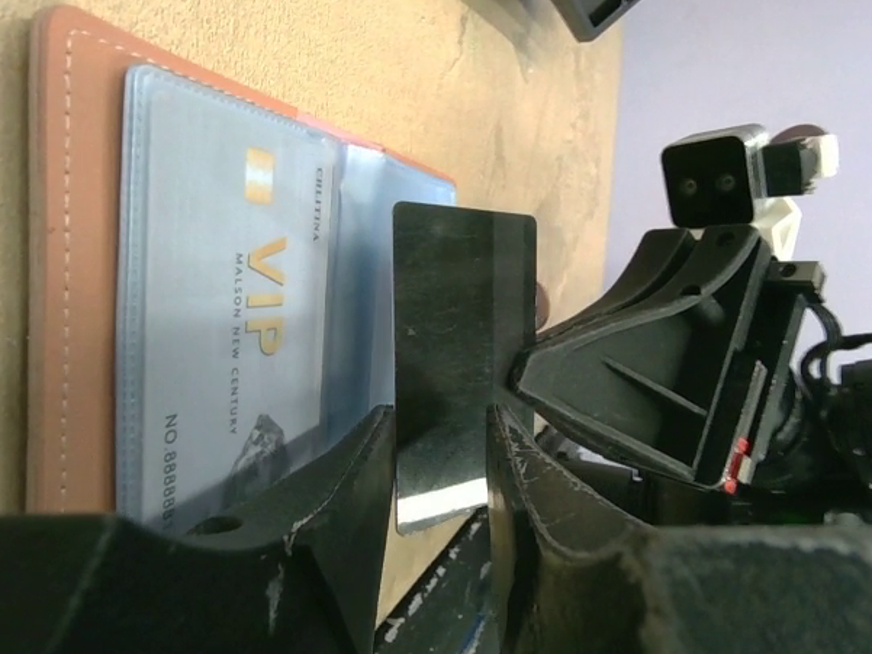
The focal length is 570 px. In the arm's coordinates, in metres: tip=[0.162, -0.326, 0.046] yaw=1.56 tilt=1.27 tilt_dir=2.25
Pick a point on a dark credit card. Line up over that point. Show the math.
Dark credit card: at (460, 332)
Where the gripper would land: (420, 413)
Gap right in the picture ~ 0.013 m
Gap up in the picture ~ 0.020 m
Picture right, in the arm's axes = (cos(yaw), sin(yaw)) = (cos(1.56), sin(1.56)) = (0.011, 1.000)
Picture up, in the arm's axes = (-sin(yaw), cos(yaw)) = (-1.000, 0.011)
Move = gap right * picture right + gap up * picture up = 0.013 * (0.011, 1.000) + 0.020 * (-1.000, 0.011) = (-0.020, 0.013) m
Goal = tip + move = (0.162, -0.326) + (-0.020, 0.013) = (0.142, -0.313) m
Length of the move = sqrt((-0.020)**2 + 0.013**2) = 0.024 m
Already lined up (within 0.02 m)? 0.024 >= 0.02, so no
